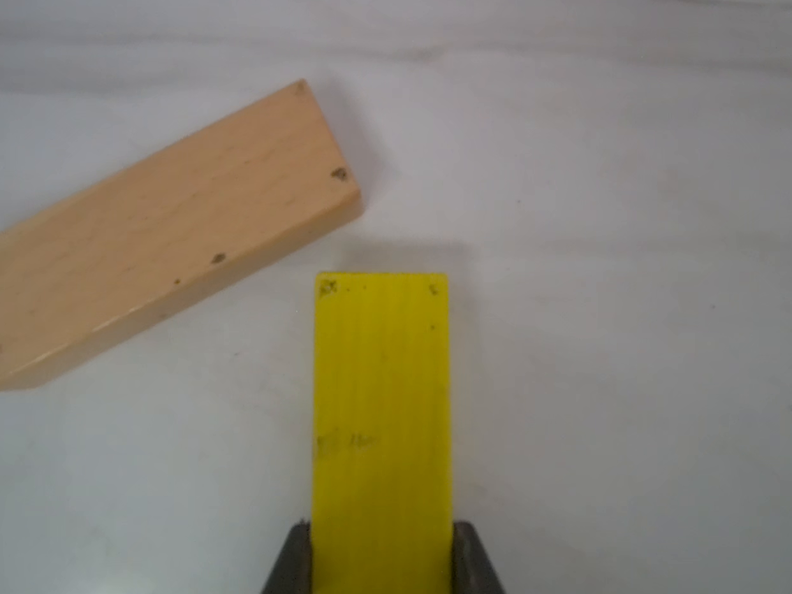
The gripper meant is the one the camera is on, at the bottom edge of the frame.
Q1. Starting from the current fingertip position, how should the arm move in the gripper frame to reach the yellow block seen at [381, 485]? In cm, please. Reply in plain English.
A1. Measured from the fingertips in the gripper frame, the yellow block seen at [381, 485] lies 0.0cm to the right, 2.2cm up and 0.2cm back.

